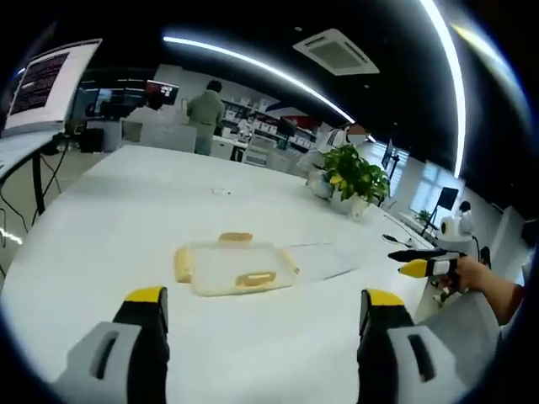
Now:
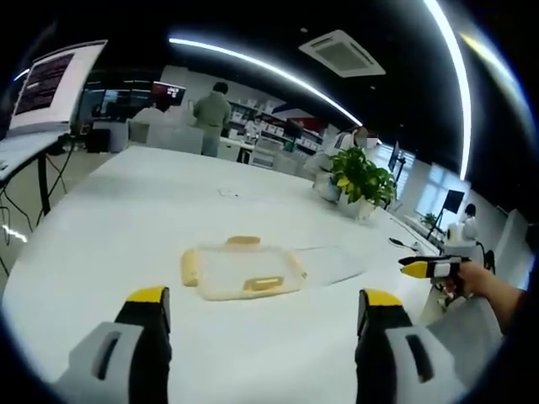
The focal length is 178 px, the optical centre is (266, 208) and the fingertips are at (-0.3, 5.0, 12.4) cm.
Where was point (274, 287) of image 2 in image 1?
[266, 282]
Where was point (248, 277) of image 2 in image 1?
[241, 273]
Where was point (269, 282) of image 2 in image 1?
[262, 277]
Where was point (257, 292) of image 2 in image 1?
[250, 287]
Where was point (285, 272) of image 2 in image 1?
[277, 268]
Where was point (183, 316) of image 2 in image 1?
[178, 313]
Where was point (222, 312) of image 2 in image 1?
[216, 308]
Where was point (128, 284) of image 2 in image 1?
[123, 282]
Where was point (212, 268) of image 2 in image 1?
[205, 264]
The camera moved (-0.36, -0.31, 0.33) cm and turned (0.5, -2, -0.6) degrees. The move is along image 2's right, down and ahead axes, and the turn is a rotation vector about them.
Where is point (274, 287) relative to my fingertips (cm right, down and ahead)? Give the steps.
Same point in image 1: (266, 282)
Lens distortion: small
Corrected for the turn = (266, 282) rotated by (-0.5, 2, 0.6) degrees = (271, 284)
Disparity in x = 271 - 274 = -3 px, too small to triangulate
Depth by eye: about 23.6 cm
Right of the camera: about 1.1 cm
Down from the camera: about 11.2 cm
From the fingertips = (right, down, depth) - fingertips = (1.1, 11.2, 23.6) - (-0.3, 5.0, 12.4) = (1.4, 6.2, 11.2) cm
Would the fingertips close on that exact spot? no
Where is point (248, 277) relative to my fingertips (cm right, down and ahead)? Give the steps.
Same point in image 1: (241, 273)
Lens distortion: small
Corrected for the turn = (241, 273) rotated by (-0.5, 2, 0.6) degrees = (247, 274)
Disparity in y = 274 - 277 = -3 px, too small to triangulate
Depth by eye: about 26.0 cm
Right of the camera: about -2.7 cm
Down from the camera: about 10.6 cm
From the fingertips = (right, down, depth) - fingertips = (-2.7, 10.6, 26.0) - (-0.3, 5.0, 12.4) = (-2.4, 5.6, 13.6) cm
Would the fingertips close on that exact spot? no
